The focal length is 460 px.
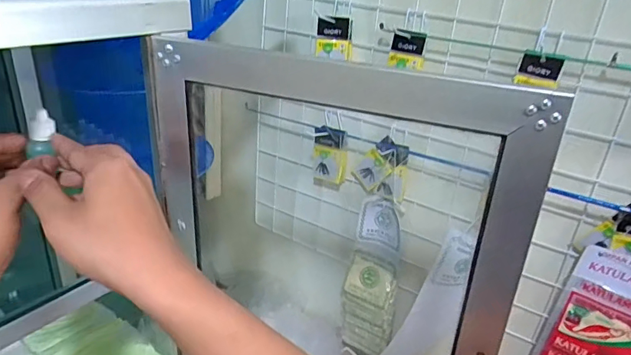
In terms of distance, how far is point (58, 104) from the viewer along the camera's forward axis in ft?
1.86

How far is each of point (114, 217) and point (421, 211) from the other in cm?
53.9

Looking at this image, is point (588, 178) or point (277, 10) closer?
point (588, 178)

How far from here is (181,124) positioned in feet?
1.22

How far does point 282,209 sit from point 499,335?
0.62m

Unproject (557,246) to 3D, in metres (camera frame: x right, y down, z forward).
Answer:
(0.351, 0.100, 0.668)

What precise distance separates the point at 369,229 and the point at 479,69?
324 mm

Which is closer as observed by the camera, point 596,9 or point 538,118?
point 538,118

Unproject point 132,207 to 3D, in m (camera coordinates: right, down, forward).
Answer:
(-0.121, 0.020, 0.304)

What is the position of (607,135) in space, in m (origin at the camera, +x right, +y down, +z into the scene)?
(0.385, -0.056, 0.609)

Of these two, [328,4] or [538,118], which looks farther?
[328,4]

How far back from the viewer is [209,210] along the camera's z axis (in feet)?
3.25

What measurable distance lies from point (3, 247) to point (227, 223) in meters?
0.69

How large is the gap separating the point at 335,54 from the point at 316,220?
31.7 cm

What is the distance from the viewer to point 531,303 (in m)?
0.71

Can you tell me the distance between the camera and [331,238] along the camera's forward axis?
0.87 metres

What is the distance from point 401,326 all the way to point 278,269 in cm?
27.3

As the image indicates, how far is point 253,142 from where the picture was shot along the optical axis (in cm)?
90.0

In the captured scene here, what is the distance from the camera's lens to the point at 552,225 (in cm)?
66.9

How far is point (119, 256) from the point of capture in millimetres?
288

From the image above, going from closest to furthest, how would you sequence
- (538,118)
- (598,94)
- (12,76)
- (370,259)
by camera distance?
(538,118), (12,76), (598,94), (370,259)

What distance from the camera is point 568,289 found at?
0.67 metres

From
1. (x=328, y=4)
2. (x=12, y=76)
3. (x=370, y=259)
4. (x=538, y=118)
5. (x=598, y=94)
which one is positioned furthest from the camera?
(x=370, y=259)
